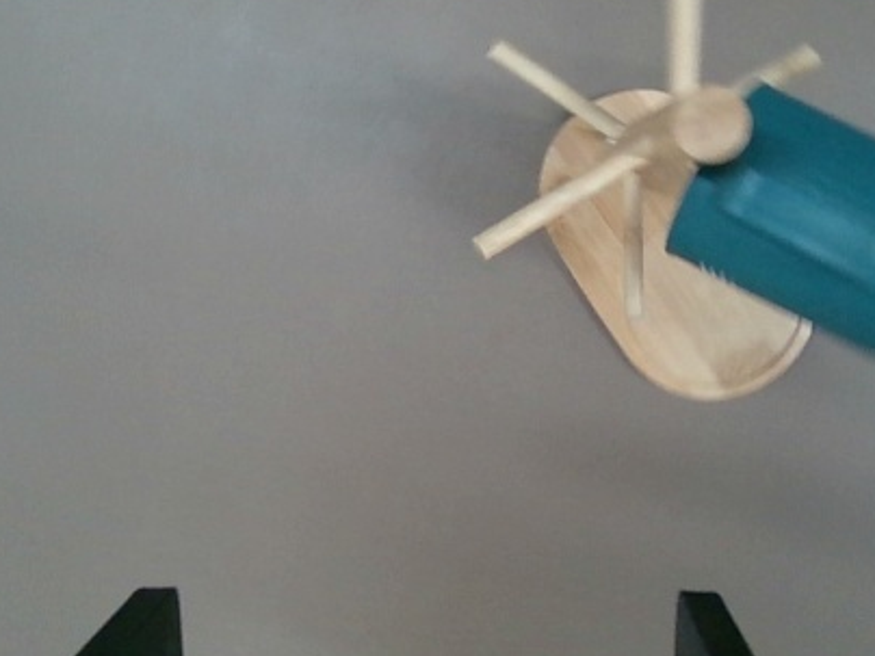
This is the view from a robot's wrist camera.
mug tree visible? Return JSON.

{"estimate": true}

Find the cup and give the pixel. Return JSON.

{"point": [821, 221]}

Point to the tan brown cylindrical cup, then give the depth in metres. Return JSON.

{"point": null, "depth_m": null}

